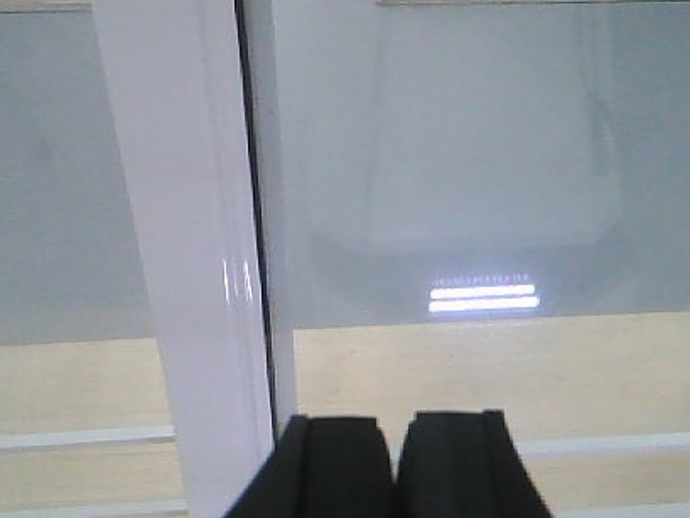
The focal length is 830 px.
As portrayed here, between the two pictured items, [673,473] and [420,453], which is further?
[673,473]

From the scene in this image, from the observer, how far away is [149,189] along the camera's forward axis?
545 mm

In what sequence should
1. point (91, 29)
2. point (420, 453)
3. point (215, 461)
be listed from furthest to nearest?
point (215, 461) > point (91, 29) > point (420, 453)

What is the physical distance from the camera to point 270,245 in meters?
0.592

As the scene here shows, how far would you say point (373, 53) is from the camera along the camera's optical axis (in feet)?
1.707

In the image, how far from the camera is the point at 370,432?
0.112 metres

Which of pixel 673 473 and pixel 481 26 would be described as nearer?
pixel 481 26

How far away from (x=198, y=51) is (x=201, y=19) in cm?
1.9

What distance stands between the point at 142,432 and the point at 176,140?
307 millimetres

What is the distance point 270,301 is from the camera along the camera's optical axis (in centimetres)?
62.3

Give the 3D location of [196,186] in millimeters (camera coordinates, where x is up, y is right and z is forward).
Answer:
(46, -94, 542)

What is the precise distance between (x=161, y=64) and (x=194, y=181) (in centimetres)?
8.1

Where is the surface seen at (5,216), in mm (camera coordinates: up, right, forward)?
(28, -229, 586)

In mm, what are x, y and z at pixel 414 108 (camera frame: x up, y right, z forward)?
(98, 46, 546)

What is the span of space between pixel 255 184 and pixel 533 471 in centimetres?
44.8

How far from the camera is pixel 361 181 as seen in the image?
578 millimetres

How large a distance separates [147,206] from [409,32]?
0.661 ft

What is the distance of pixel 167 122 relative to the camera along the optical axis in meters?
0.514

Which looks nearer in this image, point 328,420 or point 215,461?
point 328,420

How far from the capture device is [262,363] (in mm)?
643

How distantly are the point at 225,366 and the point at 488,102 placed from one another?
279mm

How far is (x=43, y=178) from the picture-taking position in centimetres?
56.4

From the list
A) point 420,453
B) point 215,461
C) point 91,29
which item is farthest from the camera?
point 215,461
